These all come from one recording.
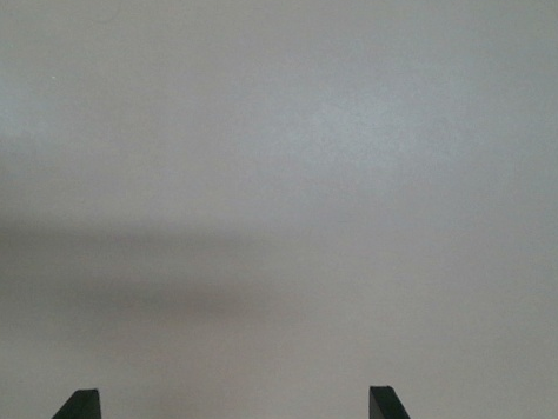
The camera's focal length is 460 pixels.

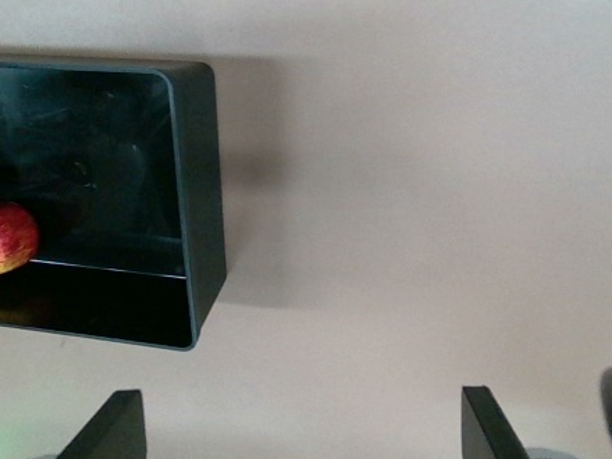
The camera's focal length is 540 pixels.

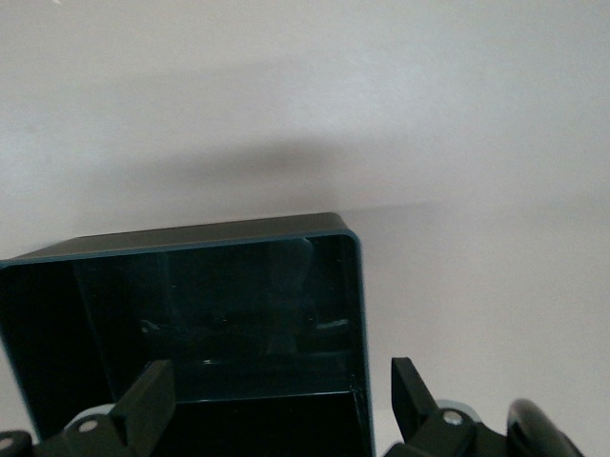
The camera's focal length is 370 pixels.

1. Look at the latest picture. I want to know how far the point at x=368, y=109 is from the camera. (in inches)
About 14.2in
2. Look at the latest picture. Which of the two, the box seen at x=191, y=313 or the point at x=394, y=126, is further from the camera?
The box seen at x=191, y=313
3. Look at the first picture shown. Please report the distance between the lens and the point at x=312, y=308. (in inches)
About 24.8in
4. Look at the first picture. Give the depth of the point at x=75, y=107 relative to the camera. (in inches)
About 23.8in
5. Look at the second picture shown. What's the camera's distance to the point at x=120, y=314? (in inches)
About 20.0in
